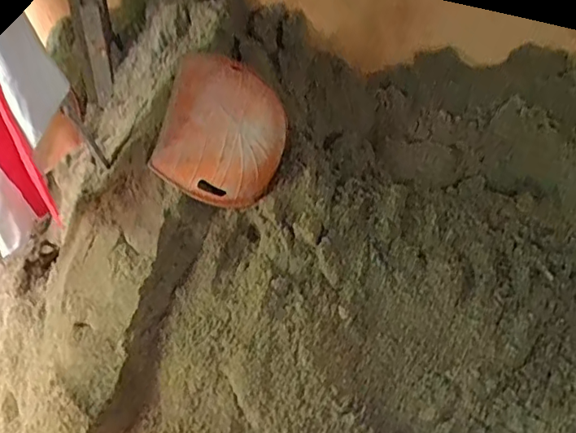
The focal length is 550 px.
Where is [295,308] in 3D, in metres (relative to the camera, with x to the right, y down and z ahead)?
(0.021, 0.248, 1.496)

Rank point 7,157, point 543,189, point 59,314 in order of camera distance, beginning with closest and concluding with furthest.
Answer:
point 7,157 < point 59,314 < point 543,189

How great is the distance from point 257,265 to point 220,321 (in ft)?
0.61

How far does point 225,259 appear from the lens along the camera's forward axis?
5.120 ft

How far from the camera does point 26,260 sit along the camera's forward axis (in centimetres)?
170.5

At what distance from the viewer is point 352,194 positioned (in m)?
1.65

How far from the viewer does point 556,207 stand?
1.74 meters

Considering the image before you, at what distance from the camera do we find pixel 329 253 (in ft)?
5.09

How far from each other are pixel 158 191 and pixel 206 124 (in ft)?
0.75

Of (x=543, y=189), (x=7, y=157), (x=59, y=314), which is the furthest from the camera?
(x=543, y=189)

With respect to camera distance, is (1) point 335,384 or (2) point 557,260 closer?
(1) point 335,384

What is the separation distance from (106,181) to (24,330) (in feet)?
1.60

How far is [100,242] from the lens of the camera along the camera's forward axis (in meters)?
1.54

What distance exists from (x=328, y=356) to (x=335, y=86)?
3.088 feet

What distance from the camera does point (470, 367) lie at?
4.866ft

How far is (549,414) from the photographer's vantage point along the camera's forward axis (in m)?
1.43

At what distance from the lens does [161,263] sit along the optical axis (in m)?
1.50

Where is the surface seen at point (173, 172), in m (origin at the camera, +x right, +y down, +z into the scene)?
(-0.317, -0.123, 1.529)

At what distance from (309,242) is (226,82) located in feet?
1.69

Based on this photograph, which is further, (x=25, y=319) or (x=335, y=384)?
(x=25, y=319)

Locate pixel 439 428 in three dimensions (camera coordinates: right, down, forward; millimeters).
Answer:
(396, 553, 1441)

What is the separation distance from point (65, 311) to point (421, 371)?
98.2cm

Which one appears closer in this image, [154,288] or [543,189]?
[154,288]
